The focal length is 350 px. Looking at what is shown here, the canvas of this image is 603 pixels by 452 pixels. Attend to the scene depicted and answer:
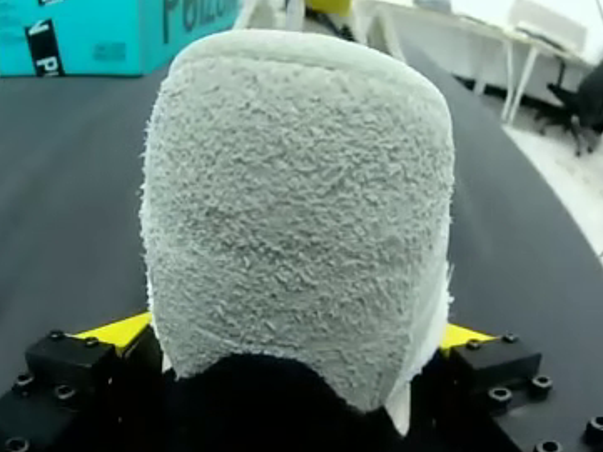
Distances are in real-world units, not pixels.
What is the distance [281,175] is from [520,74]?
3465mm

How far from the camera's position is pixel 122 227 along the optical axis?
17.2cm

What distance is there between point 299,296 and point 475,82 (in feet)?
11.834

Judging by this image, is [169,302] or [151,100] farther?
[151,100]

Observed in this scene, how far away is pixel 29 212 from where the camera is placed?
166mm

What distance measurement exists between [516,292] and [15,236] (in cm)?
28.1

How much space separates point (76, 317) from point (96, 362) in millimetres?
80

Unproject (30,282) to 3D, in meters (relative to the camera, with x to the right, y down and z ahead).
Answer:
(-0.130, 0.032, 0.133)

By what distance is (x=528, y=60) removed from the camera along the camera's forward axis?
229.0 cm

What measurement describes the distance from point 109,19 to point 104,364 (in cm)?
37.5

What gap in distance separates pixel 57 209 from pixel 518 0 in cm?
371.4

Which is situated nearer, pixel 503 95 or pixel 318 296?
pixel 318 296

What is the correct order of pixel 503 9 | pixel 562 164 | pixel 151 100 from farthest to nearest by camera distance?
1. pixel 503 9
2. pixel 562 164
3. pixel 151 100

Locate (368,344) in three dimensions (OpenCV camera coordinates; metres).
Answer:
(0.013, 0.024, 0.067)

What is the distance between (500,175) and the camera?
0.266 metres

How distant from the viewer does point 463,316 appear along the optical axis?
0.510ft

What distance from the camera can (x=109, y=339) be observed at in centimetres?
8.4

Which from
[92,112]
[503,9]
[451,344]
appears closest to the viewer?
[451,344]

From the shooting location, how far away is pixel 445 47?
2.740 m

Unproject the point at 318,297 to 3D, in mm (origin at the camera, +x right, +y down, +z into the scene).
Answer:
(3, 13, 63)

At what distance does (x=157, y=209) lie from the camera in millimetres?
62

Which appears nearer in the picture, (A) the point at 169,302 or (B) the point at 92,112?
(A) the point at 169,302

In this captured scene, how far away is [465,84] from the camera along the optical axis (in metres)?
2.981
